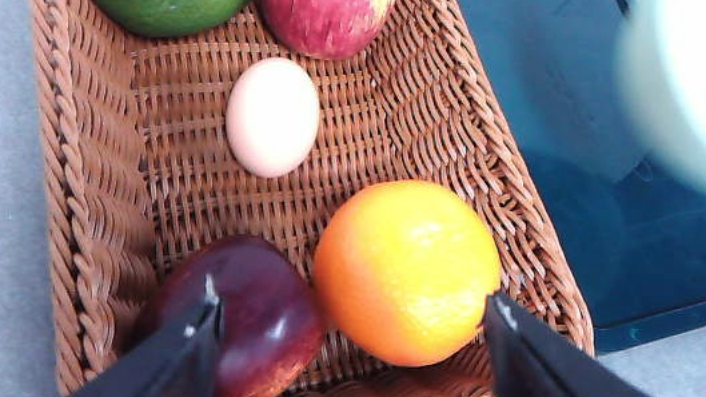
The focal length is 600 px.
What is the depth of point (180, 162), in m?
0.294
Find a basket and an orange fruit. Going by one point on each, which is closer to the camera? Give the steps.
Basket: pixel (146, 183), depth ≈ 27.9 cm
Orange fruit: pixel (406, 261), depth ≈ 23.3 cm
Depths: 23.3 < 27.9
Closer to the camera: orange fruit
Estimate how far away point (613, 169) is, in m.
0.377
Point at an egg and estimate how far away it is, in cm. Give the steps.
Pixel: (272, 103)
Edge pixels: (272, 58), (272, 177)
Apparent size = 177 - 58 = 119 px
Physical size ≈ 5.6 cm
Distance = focal length · physical size / apparent size = 600 · 5.6 / 119 = 28.2 cm
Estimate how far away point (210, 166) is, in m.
0.294
